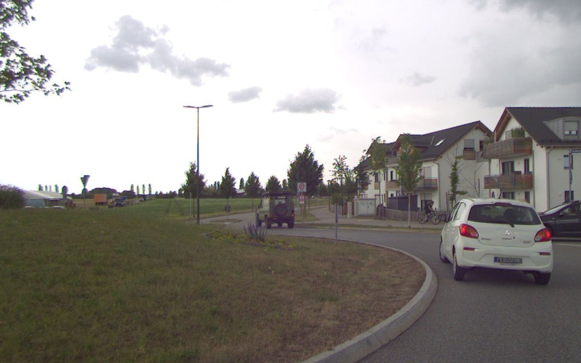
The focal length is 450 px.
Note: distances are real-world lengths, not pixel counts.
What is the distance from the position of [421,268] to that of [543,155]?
114 feet

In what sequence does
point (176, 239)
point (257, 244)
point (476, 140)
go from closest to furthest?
1. point (176, 239)
2. point (257, 244)
3. point (476, 140)

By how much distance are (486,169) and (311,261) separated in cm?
4522

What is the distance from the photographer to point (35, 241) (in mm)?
6587

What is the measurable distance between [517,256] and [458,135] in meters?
45.5

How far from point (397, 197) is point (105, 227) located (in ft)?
120

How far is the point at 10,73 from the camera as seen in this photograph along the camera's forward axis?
11271 mm

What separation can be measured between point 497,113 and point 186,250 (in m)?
42.4

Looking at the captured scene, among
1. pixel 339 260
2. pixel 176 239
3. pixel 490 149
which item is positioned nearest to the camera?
pixel 176 239

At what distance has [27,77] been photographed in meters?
12.7

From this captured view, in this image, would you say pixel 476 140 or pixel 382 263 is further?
pixel 476 140

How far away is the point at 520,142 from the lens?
38850 mm

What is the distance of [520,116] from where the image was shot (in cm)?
3977

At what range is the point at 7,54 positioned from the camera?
11352 millimetres

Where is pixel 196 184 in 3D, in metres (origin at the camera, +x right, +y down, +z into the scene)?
(-10.47, 0.30, 51.34)

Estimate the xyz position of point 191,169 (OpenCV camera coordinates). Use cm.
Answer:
(-1092, -131, 5089)

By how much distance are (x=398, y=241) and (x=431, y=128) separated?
46.8 m

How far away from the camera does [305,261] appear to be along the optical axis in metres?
8.01

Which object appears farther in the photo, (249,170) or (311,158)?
(249,170)

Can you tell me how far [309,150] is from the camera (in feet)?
145

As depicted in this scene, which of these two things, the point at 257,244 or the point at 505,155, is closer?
the point at 257,244

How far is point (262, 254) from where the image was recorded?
8.15 m

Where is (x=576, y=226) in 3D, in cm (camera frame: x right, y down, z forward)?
(1069, 162, 1642)
